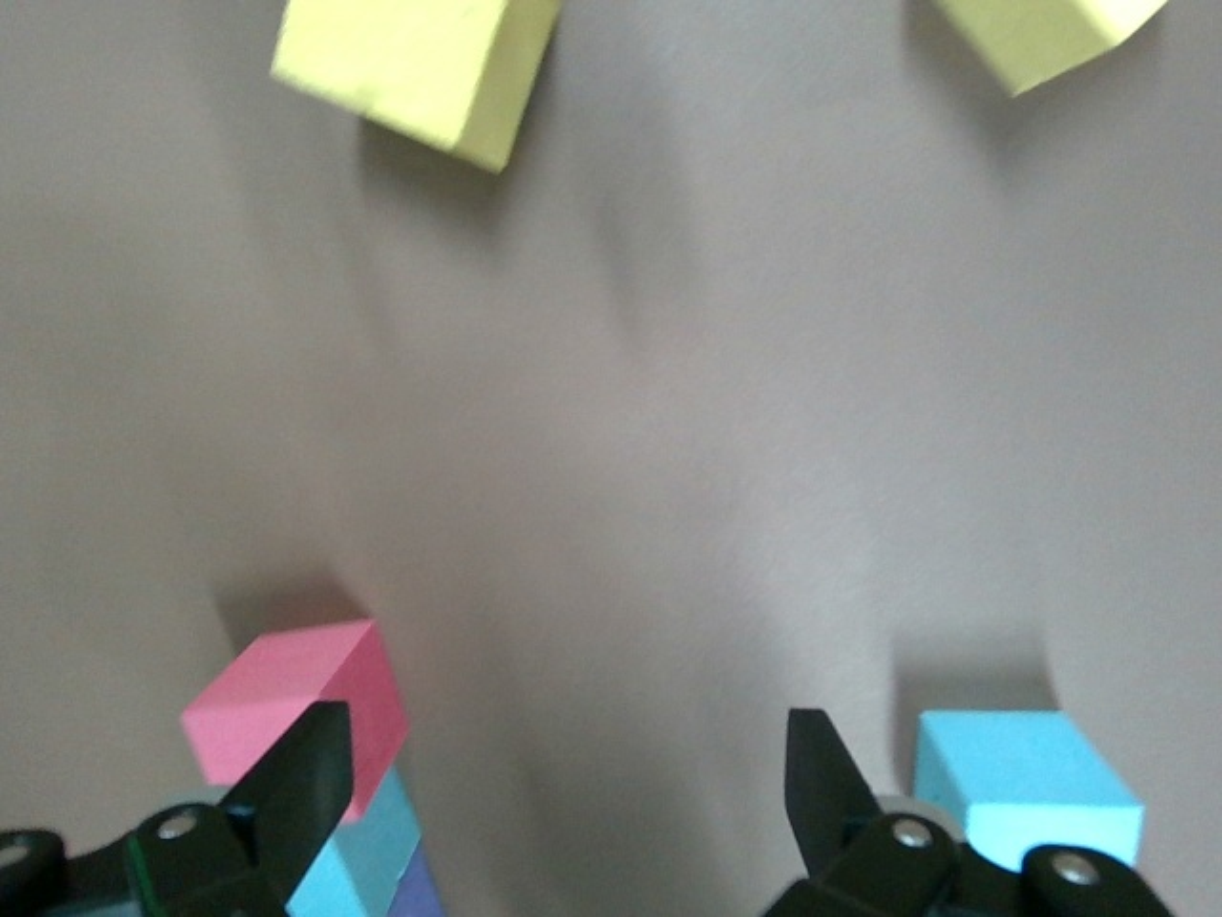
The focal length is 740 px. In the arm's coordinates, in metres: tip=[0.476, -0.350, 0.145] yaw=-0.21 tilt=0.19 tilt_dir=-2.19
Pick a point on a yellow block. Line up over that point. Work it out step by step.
Yellow block: pixel (440, 71)
Spot straight below the gripper: (619, 519)
Gap right in the image ≈ -0.044 m
Gap up in the image ≈ 0.158 m
Image right, in the arm's axes = (cos(yaw), sin(yaw)) = (cos(-0.21), sin(-0.21)) = (0.978, -0.208)
Image up, in the arm's axes = (-sin(yaw), cos(yaw)) = (0.208, 0.978)
Move = gap right × image right + gap up × image up = -0.044 × (0.978, -0.208) + 0.158 × (0.208, 0.978) = (-0.010, 0.164) m
New position = tip + move = (0.476, -0.350) + (-0.010, 0.164) = (0.466, -0.186) m
Length of the move = √((-0.010)² + 0.164²) = 0.164 m
Already lined up (within 0.02 m)? 0.164 ≥ 0.02, so no
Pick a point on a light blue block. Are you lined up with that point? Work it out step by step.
Light blue block: pixel (1024, 782)
Spot straight below the gripper: (619, 519)
Gap right in the image ≈ 0.156 m
Gap up in the image ≈ -0.091 m
Image right, in the arm's axes = (cos(yaw), sin(yaw)) = (cos(-0.21), sin(-0.21)) = (0.978, -0.208)
Image up, in the arm's axes = (-sin(yaw), cos(yaw)) = (0.208, 0.978)
Move = gap right × image right + gap up × image up = 0.156 × (0.978, -0.208) + (-0.091) × (0.208, 0.978) = (0.134, -0.121) m
New position = tip + move = (0.476, -0.350) + (0.134, -0.121) = (0.610, -0.471) m
Length of the move = √(0.134² + (-0.121)²) = 0.181 m
Lined up (within 0.02 m)? 0.181 ≥ 0.02, so no
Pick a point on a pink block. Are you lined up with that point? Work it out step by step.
Pink block: pixel (291, 669)
Spot straight below the gripper: (619, 519)
Gap right in the image ≈ -0.137 m
Gap up in the image ≈ -0.057 m
Image right, in the arm's axes = (cos(yaw), sin(yaw)) = (cos(-0.21), sin(-0.21)) = (0.978, -0.208)
Image up, in the arm's axes = (-sin(yaw), cos(yaw)) = (0.208, 0.978)
Move = gap right × image right + gap up × image up = -0.137 × (0.978, -0.208) + (-0.057) × (0.208, 0.978) = (-0.146, -0.027) m
New position = tip + move = (0.476, -0.350) + (-0.146, -0.027) = (0.330, -0.377) m
Length of the move = √((-0.146)² + (-0.027)²) = 0.148 m
Lined up (within 0.02 m)? 0.148 ≥ 0.02, so no
